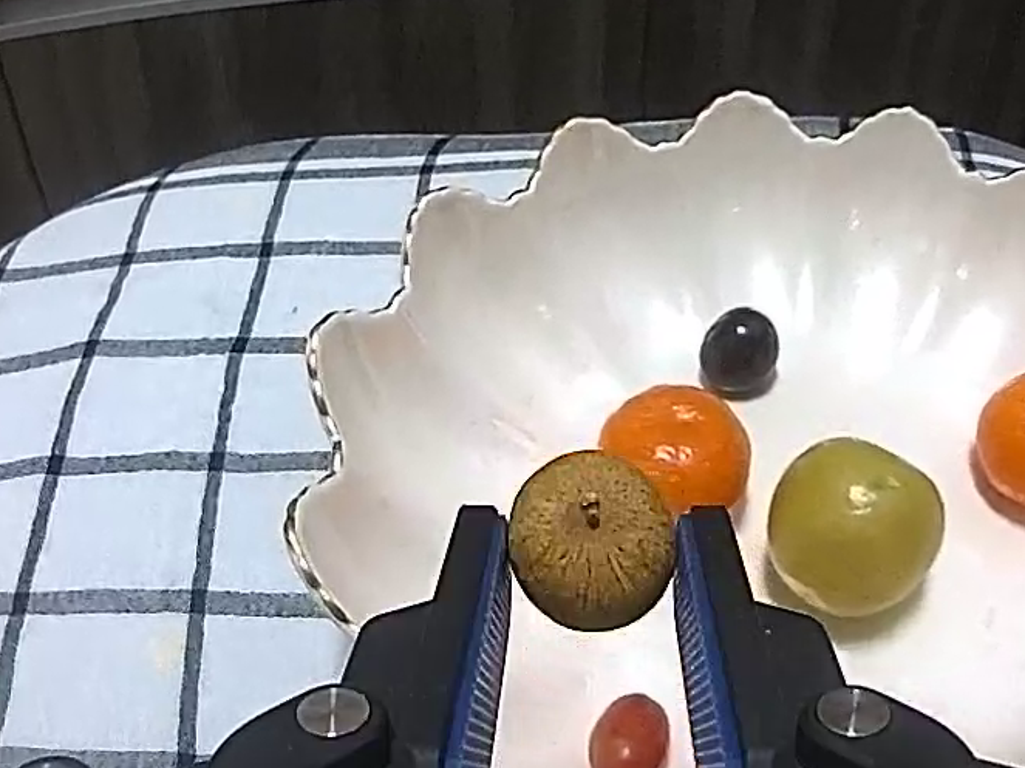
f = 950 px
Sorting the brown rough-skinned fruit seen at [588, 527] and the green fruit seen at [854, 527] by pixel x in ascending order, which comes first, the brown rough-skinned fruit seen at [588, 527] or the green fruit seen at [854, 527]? the brown rough-skinned fruit
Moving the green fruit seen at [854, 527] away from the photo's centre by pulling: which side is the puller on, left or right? right
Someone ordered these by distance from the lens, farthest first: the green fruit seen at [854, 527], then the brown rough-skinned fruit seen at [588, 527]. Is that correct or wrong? correct
